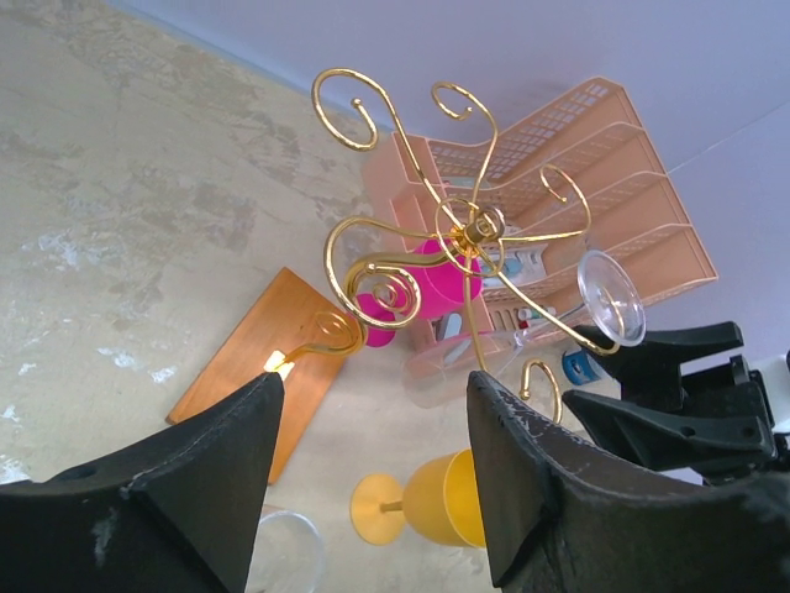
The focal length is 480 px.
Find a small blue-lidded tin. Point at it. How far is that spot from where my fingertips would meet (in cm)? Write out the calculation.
Where the fingertips would meet: pixel (374, 381), depth ≈ 14.8 cm
Small blue-lidded tin: pixel (580, 367), depth ≈ 80.2 cm
Ahead = object depth - fingertip depth = 80.2 - 14.8 = 65.4 cm
Right of the fingertips ≈ 30.9 cm
Down from the fingertips ≈ 8.7 cm
Distance = sqrt(ahead^2 + right^2 + down^2) = sqrt(65.4^2 + 30.9^2 + 8.7^2) = 72.9 cm
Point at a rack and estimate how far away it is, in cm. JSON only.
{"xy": [630, 198], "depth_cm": 71.9}
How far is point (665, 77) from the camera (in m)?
0.756
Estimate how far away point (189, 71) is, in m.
0.620
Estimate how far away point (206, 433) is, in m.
0.094
